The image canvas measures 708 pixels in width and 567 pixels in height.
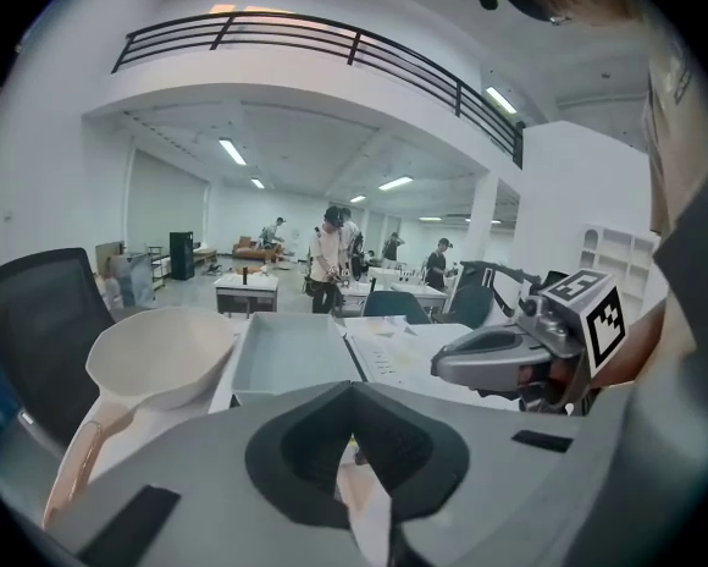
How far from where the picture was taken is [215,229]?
4677 mm

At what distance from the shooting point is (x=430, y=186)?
3.740m

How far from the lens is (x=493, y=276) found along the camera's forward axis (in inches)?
66.67

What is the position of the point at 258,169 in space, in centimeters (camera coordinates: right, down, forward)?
(-242.7, -290.6, 394.4)

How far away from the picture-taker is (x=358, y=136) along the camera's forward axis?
2.358m

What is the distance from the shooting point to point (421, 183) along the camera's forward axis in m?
3.751

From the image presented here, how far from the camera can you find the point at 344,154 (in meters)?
3.050

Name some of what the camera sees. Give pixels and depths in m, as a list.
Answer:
- square pan (285,354): 0.301 m

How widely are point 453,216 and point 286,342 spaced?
18.763 ft

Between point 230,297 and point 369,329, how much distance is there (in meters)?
1.703

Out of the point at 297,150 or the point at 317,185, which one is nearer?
the point at 297,150

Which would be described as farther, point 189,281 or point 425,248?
point 425,248

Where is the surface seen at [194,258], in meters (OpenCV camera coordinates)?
(-3.993, -0.643, 3.765)

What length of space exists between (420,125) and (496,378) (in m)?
2.395

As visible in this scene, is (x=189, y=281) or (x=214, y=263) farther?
(x=214, y=263)

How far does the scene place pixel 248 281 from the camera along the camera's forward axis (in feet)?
5.667

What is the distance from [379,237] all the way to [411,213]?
3.953ft

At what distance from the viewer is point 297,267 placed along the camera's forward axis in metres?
5.328
